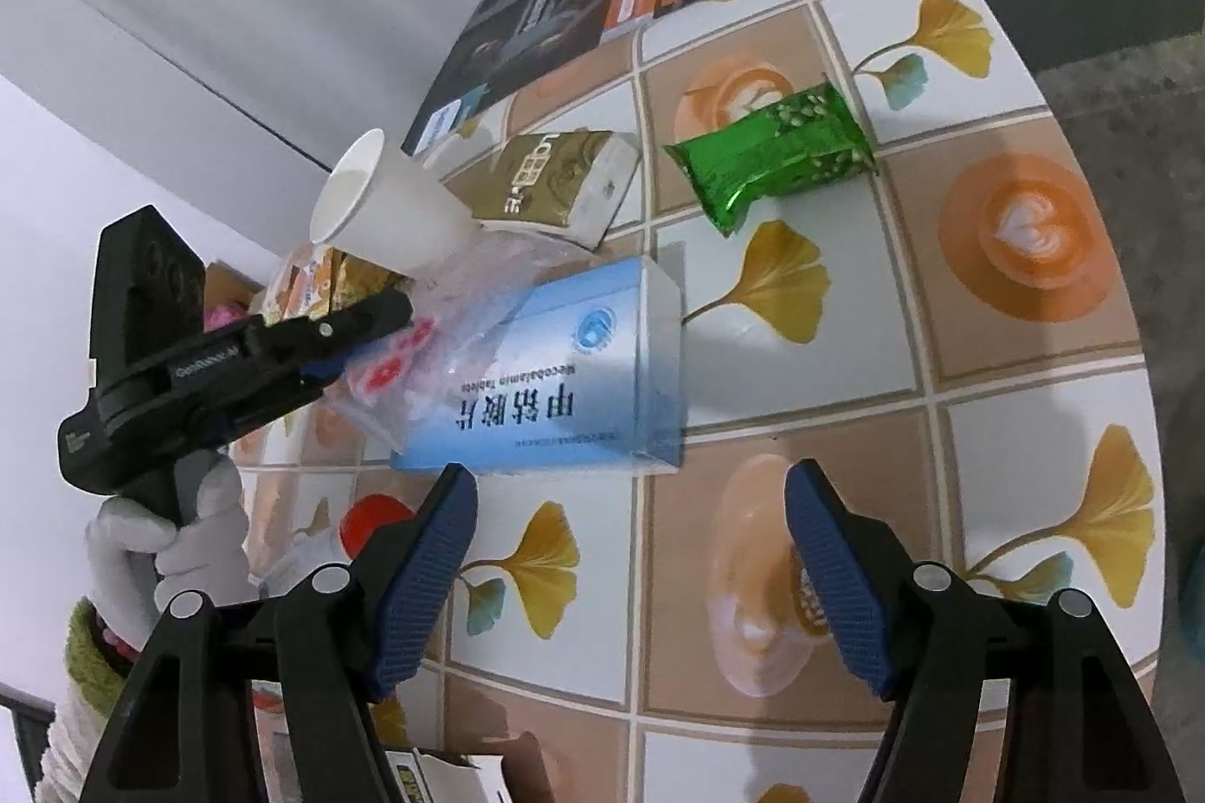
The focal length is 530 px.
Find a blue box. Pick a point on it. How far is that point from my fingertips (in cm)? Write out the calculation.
Where the fingertips would meet: at (634, 488), depth ≈ 12.9 cm
Blue box: at (582, 382), depth ≈ 17.8 cm
Forward = object depth − fingertip depth = 17.8 − 12.9 = 4.9 cm
Right of the fingertips ≈ -1.7 cm
Down from the fingertips ≈ -2.3 cm
Distance = √(forward² + right² + down²) = √(4.9² + (-1.7)² + (-2.3)²) = 5.7 cm
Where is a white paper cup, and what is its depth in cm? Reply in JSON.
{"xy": [380, 209], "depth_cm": 24.7}
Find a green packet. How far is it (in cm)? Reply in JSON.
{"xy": [798, 144], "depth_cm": 18.1}
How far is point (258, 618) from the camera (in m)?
0.07
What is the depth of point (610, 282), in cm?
18.8
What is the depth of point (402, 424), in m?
0.21
